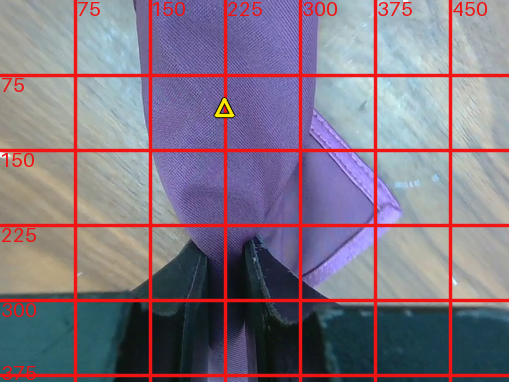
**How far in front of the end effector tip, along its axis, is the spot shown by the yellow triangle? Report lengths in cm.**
0.8

